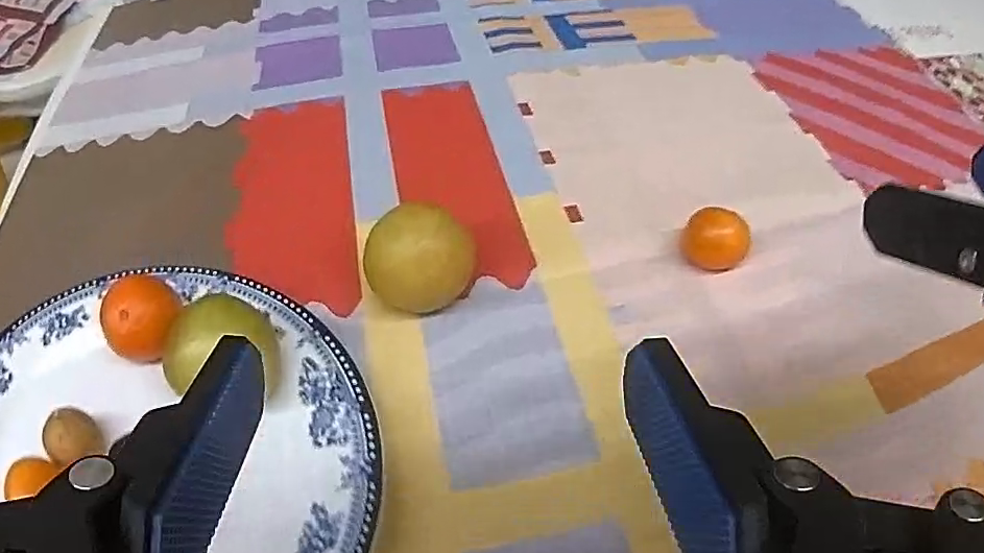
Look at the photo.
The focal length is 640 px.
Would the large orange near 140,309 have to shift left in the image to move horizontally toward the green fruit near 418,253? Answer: no
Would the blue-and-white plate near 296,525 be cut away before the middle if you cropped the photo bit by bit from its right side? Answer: no
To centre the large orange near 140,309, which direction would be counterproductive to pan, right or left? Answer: right
